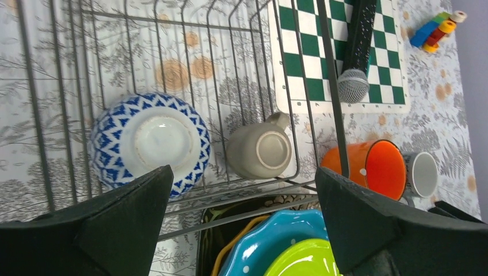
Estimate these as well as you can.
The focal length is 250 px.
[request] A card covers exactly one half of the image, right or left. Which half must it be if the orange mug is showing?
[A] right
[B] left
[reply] [B]
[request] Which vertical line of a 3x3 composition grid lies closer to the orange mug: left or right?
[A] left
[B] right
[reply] [B]
